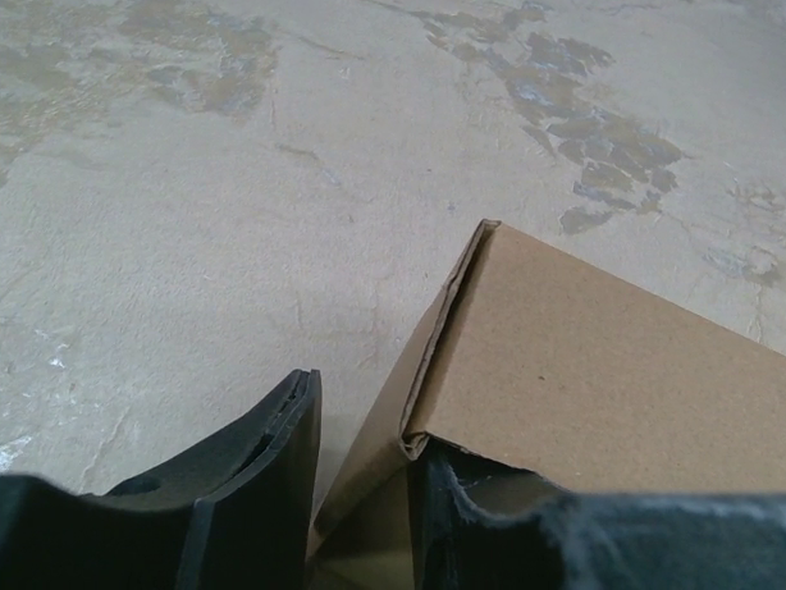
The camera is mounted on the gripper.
[request] left or right of the gripper, the brown cardboard paper box @ (566, 375)?
[reply] Right
